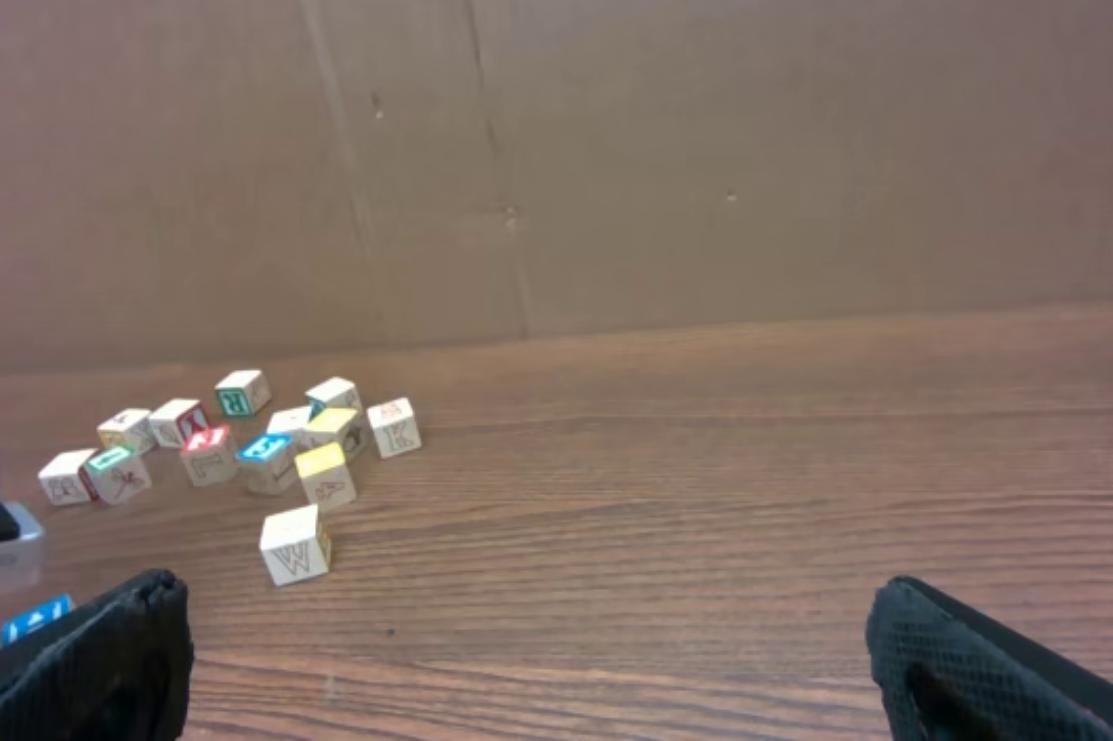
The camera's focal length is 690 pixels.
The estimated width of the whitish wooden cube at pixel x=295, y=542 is 35 millimetres.
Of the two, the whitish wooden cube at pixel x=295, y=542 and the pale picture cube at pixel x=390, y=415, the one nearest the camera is the whitish wooden cube.
